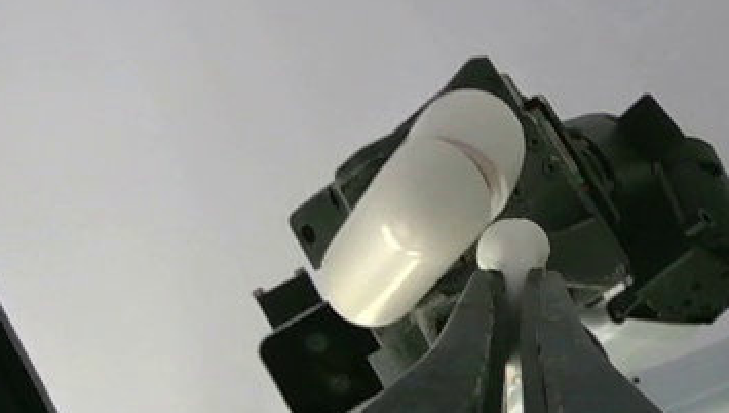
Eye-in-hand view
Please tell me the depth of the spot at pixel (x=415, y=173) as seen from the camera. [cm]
roughly 17 centimeters
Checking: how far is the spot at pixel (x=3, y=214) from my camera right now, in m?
roughly 0.99 meters
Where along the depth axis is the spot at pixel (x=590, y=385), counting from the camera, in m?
roughly 0.09 meters
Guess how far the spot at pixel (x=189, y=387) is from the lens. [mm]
roughly 1003 millimeters
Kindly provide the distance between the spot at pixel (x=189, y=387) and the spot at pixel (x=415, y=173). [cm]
roughly 87 centimeters
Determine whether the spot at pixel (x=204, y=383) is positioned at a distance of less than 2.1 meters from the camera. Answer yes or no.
yes
